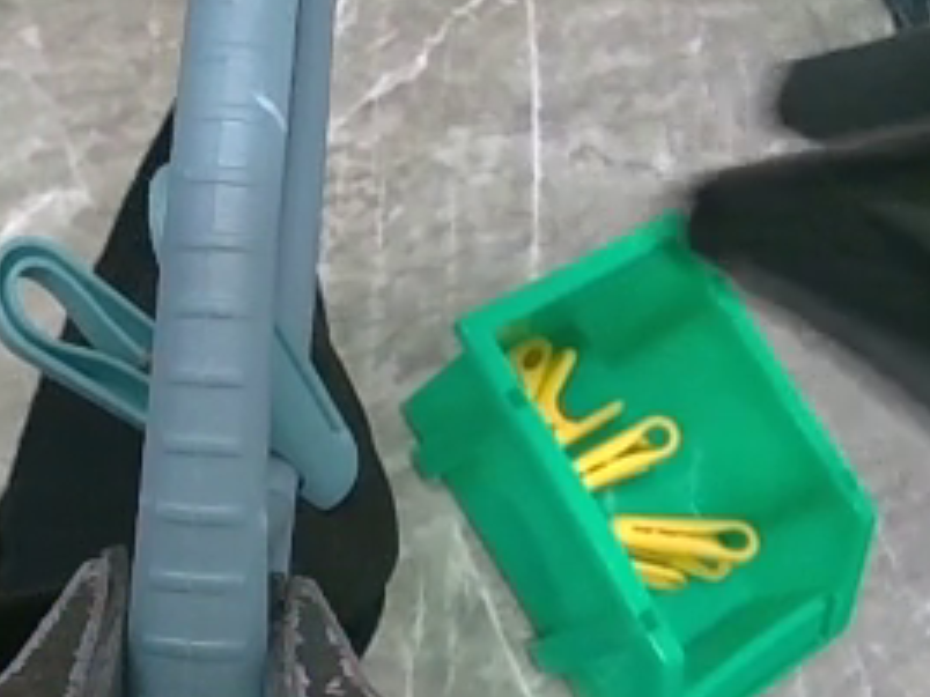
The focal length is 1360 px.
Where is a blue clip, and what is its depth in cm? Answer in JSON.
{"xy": [109, 369], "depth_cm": 17.6}
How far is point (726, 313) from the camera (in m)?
0.524
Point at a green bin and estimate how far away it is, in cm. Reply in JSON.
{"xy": [664, 664], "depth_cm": 46.5}
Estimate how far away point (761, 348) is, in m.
0.523
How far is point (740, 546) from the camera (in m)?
0.560
